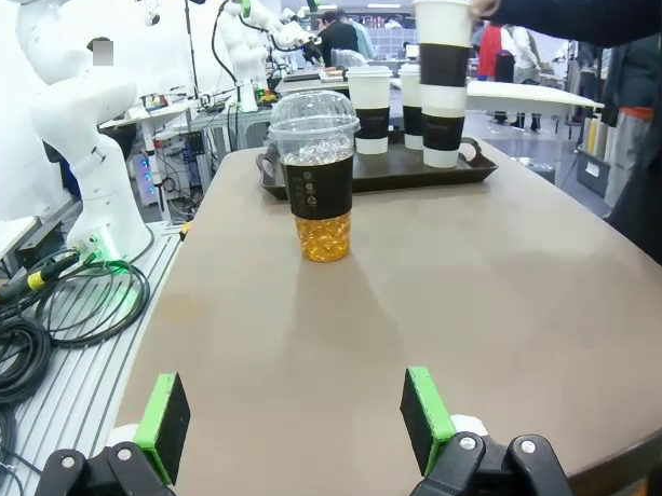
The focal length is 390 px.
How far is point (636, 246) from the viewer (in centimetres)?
33.7

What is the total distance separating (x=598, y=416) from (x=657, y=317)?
0.417ft

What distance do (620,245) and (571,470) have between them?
285 mm

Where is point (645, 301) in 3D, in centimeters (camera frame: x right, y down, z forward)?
(27.9, 4.5, 26.8)

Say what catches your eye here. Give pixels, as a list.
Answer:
- mid-table iced cup [319,183]

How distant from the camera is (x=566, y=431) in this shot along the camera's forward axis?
192mm

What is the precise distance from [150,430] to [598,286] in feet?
1.201

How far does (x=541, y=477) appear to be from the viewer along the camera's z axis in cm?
7.7

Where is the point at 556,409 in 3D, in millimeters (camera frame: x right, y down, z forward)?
(145, 102, 208)

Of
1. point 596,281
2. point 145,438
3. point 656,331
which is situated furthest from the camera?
point 596,281

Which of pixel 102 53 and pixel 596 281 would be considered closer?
pixel 596 281

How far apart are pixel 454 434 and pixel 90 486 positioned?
10.1 cm

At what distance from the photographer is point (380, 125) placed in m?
0.611

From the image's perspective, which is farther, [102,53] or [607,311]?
[102,53]

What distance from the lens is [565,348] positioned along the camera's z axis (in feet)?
0.830

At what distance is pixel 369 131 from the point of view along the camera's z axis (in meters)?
0.618

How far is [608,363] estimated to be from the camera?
0.229m

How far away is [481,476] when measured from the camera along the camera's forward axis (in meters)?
0.090
